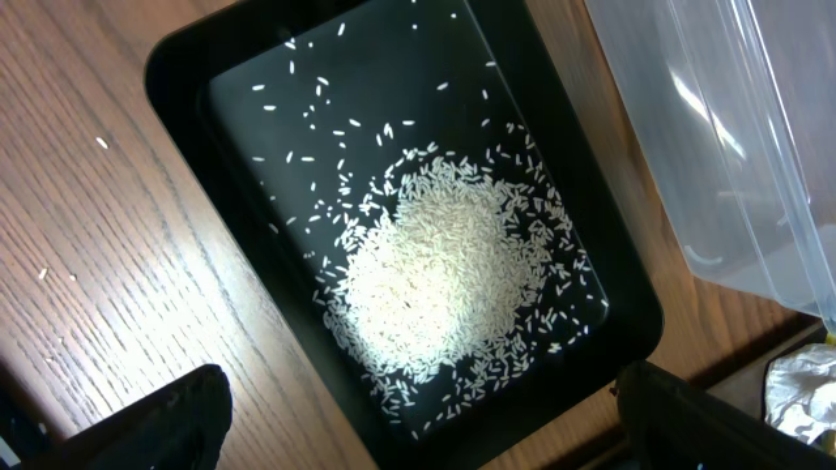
Is the separation between the black tray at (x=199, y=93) and the tool tip below 110 millimeters?
no
